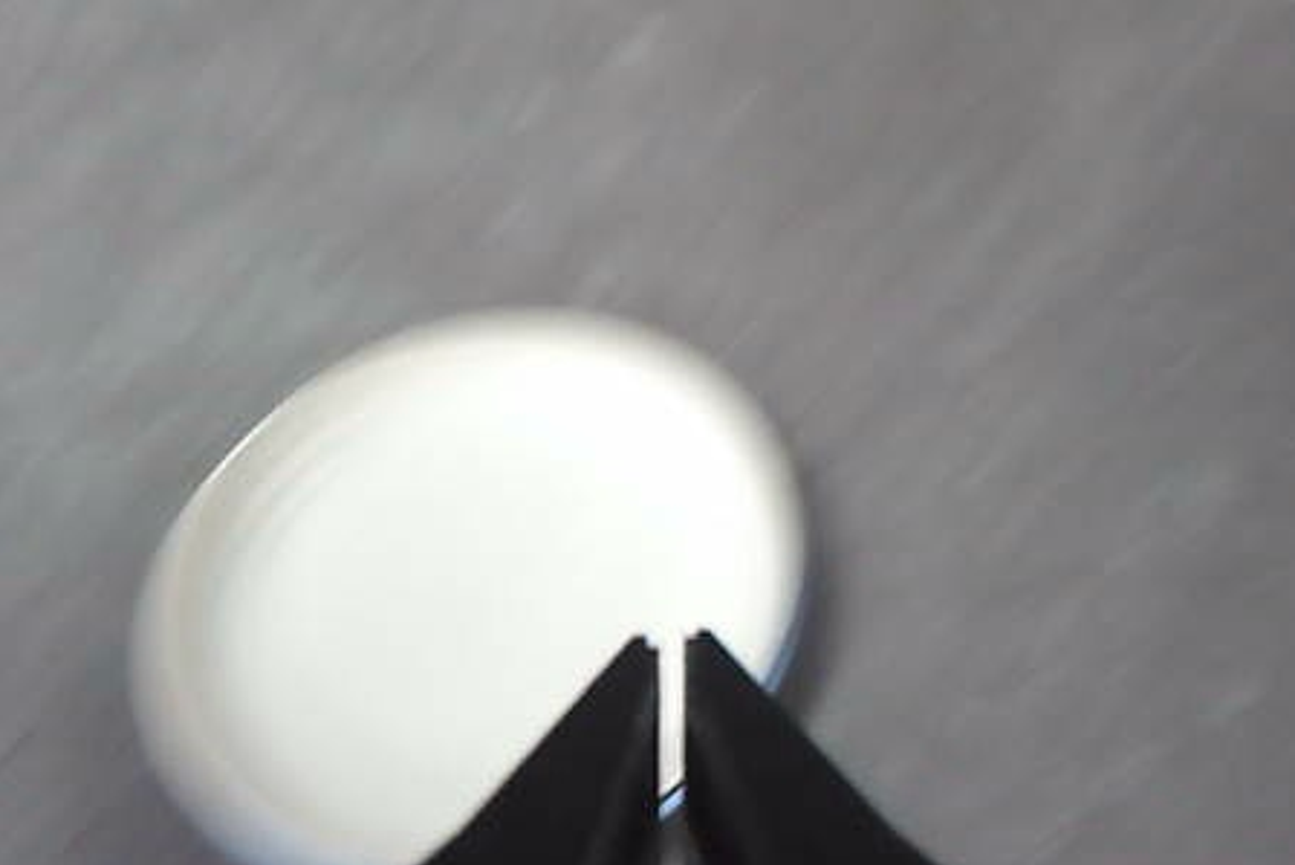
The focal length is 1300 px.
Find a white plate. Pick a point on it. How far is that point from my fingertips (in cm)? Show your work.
Where the fingertips would meet: at (675, 676), depth: about 12.3 cm
White plate: at (498, 496), depth: about 46.8 cm
Forward = object depth - fingertip depth = 46.8 - 12.3 = 34.5 cm
Right of the fingertips: about -6.1 cm
Down from the fingertips: about 1.8 cm
Straight-line distance = sqrt(forward^2 + right^2 + down^2) = sqrt(34.5^2 + (-6.1)^2 + 1.8^2) = 35.1 cm
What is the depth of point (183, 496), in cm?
49.0
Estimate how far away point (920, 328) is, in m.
0.517
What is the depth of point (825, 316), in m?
0.527
